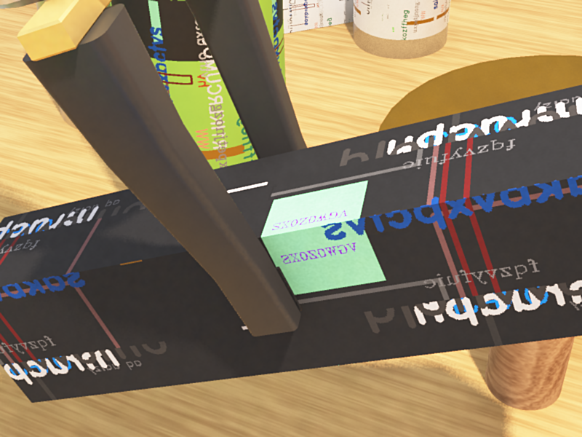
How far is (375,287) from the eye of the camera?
214 mm

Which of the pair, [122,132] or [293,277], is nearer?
[122,132]

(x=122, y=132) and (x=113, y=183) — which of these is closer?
(x=122, y=132)

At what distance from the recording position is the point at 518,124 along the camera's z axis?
0.677ft

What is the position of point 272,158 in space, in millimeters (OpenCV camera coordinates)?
(-5, -17, 241)

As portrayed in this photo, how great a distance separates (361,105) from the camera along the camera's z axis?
0.563 m

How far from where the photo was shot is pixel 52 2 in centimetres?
16.1

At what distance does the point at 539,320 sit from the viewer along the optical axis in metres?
0.210

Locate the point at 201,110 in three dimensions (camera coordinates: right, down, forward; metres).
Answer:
(-0.039, -0.047, 0.372)

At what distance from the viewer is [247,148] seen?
0.391 m

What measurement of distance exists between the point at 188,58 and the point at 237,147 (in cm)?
5.0

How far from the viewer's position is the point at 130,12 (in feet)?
1.159

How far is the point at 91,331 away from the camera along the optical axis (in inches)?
9.71

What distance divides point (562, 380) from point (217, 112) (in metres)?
0.187

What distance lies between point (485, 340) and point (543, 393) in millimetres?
155

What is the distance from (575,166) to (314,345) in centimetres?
8.5

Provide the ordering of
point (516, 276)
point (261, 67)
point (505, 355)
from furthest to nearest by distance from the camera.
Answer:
point (505, 355), point (261, 67), point (516, 276)

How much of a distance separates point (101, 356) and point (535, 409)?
198mm

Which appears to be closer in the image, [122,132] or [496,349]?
[122,132]

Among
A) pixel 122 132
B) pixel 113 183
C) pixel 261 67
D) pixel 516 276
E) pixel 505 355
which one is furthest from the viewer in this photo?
pixel 113 183

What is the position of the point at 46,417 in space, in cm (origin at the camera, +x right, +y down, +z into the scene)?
(-10.5, 8.6, 36.7)

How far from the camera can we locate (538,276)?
0.201 meters

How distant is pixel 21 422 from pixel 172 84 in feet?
0.519
